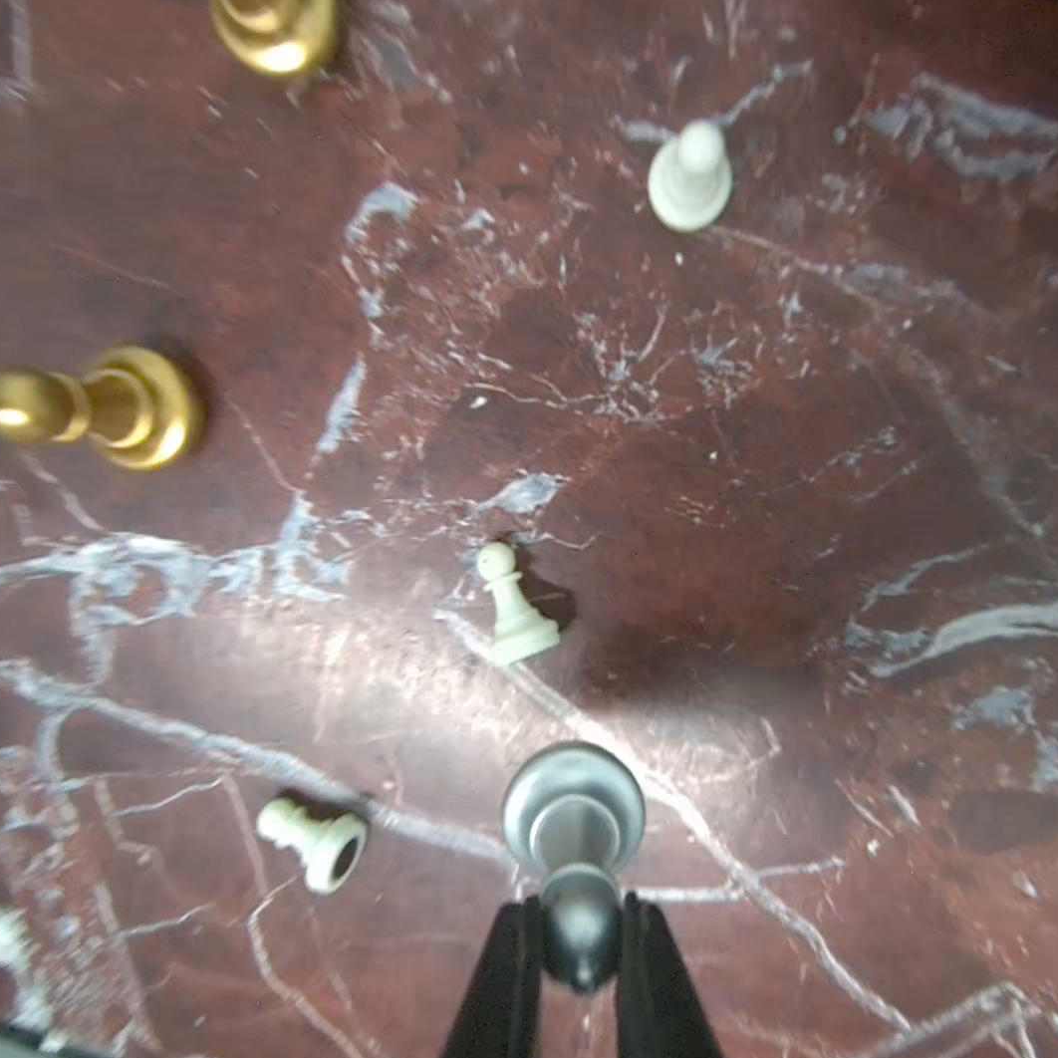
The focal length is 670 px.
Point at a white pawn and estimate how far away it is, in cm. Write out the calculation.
Pixel: (686, 166)
Edge pixels: (648, 187), (731, 168)
Size in the image = sqrt((731 - 648)^2 + (187 - 168)^2) = 85 px
True size ≈ 1.6 cm
Distance = focal length * true size / size in the image = 670 * 1.6 / 85 = 12.6 cm
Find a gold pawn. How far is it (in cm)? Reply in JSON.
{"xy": [129, 406], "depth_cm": 14.1}
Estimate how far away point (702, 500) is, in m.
0.146
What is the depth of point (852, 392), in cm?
14.0
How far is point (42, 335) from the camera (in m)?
0.154
